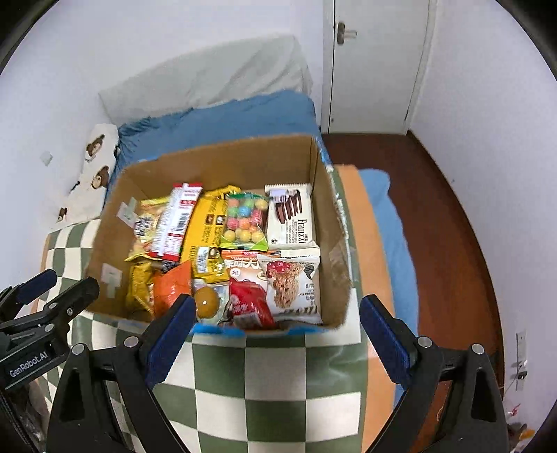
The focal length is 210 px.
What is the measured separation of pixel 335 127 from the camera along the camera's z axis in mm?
1695

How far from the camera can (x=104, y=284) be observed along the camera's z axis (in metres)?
0.252

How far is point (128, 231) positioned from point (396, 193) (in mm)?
1575

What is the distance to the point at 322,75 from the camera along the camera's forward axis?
4.100ft

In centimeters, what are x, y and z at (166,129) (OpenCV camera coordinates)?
(-73.5, -71.1, 117.3)

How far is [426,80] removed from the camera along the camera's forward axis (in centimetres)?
109.3

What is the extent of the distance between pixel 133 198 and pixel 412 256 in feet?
4.550

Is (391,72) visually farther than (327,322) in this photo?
Yes

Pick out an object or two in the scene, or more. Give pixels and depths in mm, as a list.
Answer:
- red-and-white box [178, 219]: 313 mm
- orange bag [171, 289]: 255 mm
- white Franzzi wafer pack [291, 215]: 312 mm
- noodle snack pack [296, 285]: 255 mm
- open cardboard box [327, 209]: 258 mm
- green-and-white checkered blanket [271, 390]: 230 mm

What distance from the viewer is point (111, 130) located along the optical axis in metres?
1.051

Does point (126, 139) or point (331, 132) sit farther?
point (331, 132)

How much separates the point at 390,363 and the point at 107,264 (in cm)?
37.4

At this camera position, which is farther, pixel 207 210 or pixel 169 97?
pixel 169 97

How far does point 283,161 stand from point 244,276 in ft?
0.602

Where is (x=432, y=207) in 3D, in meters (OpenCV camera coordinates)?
(1.166, -0.212, 1.296)

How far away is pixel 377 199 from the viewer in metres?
0.362

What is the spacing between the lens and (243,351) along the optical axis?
25.8 centimetres

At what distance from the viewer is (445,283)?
102.7 cm
